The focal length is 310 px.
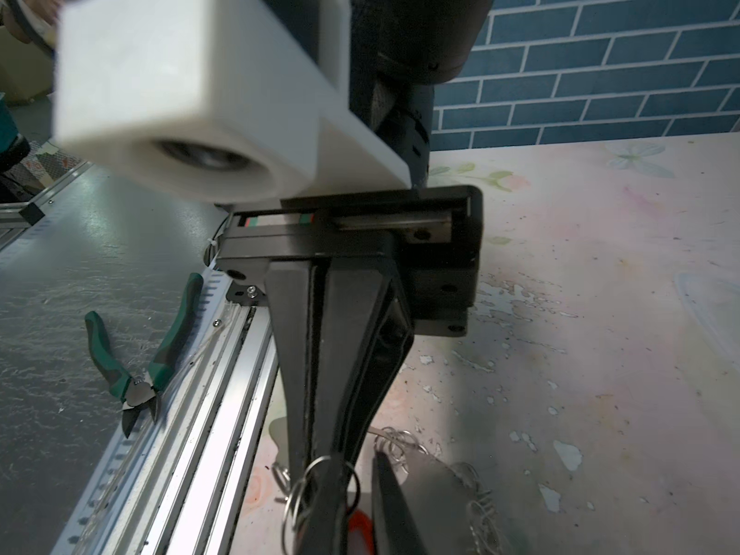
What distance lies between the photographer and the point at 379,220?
0.11m

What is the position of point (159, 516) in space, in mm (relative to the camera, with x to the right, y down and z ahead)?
(-166, 175, 230)

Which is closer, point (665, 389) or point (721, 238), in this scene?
point (665, 389)

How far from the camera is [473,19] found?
0.11 m

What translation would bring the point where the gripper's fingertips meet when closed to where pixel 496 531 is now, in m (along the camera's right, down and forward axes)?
(0.092, 0.108, 0.119)

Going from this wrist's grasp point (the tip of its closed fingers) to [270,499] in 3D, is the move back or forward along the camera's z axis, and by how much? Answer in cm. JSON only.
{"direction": "forward", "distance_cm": 14.2}

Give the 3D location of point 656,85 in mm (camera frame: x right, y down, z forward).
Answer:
(477, -300, 559)

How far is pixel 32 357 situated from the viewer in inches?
13.23

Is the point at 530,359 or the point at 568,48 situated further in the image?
the point at 568,48

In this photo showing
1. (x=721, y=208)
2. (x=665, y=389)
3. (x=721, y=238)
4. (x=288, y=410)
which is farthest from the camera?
(x=721, y=208)

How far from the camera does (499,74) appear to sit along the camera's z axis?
1.836 feet

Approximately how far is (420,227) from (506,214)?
38.2 cm

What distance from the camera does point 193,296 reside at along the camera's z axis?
36.0cm

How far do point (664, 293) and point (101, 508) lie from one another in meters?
0.56

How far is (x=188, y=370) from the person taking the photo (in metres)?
0.31

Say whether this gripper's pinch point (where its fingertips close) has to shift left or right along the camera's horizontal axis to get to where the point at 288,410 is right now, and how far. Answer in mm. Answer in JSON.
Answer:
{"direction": "left", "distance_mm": 20}

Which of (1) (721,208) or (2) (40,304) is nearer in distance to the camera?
(2) (40,304)

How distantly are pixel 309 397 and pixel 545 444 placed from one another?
0.771ft

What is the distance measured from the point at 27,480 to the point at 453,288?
38.9cm

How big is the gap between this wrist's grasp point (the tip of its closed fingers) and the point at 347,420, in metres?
0.01

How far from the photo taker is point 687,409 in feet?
0.86

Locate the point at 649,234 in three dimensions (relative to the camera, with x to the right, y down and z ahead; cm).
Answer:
(34.0, -4.9, 40.1)

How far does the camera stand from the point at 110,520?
0.23 m

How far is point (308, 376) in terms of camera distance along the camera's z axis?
98 millimetres

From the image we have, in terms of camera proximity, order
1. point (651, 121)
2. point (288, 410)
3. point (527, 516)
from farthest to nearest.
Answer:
1. point (651, 121)
2. point (527, 516)
3. point (288, 410)

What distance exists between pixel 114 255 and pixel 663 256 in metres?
0.72

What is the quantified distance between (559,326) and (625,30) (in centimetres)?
48.6
